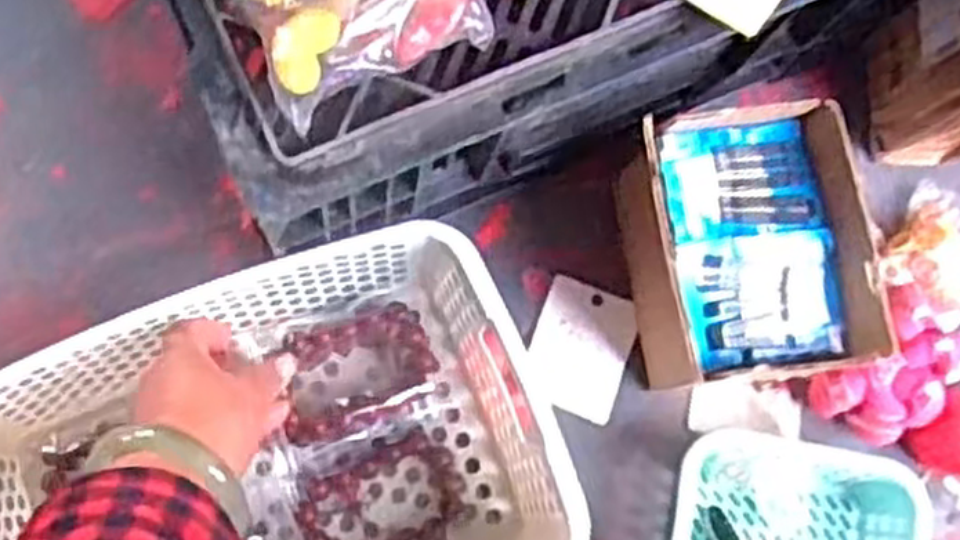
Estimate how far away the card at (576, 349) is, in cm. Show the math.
Edge pixels: (600, 289), (559, 410)
True size: about 7.4 cm
Apparent size = sqrt((600 - 559)^2 + (410 - 289)^2) = 128 px
Focal length: about 1070 px
Distance = focal length * true size / apparent size = 1070 * 7.4 / 128 = 61.9 cm
